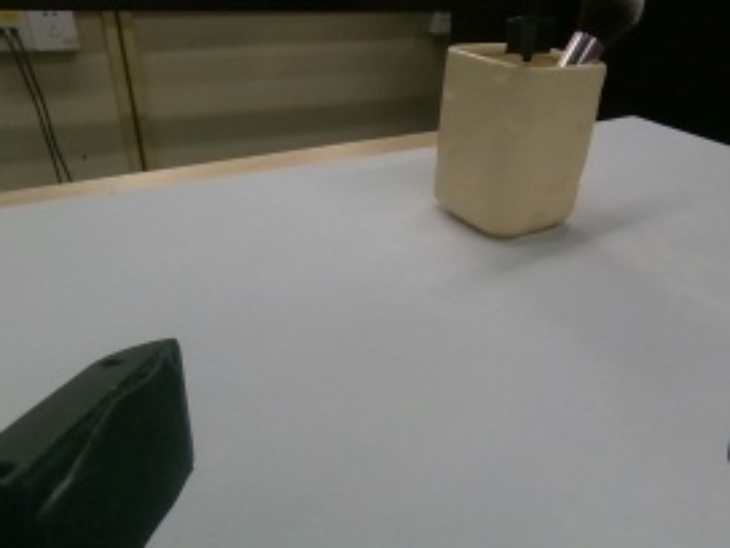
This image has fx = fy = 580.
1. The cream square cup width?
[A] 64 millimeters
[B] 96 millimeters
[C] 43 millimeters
B
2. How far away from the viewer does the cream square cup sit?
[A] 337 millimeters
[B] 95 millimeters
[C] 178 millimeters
A
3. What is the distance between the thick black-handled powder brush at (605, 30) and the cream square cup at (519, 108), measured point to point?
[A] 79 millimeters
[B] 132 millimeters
A
